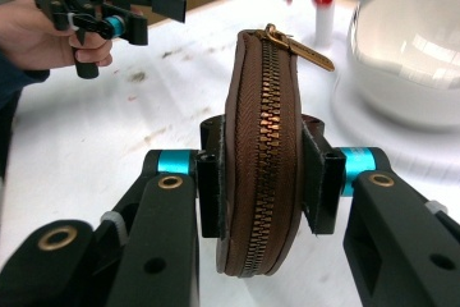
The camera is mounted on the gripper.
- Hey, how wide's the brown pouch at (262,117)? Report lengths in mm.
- 25 mm.
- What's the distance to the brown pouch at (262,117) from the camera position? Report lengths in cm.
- 9.4 cm.
